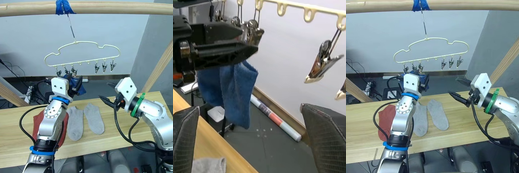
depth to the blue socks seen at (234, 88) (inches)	12.2
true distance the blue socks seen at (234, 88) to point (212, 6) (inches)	34.1
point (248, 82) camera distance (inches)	11.2
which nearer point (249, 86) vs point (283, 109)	point (249, 86)
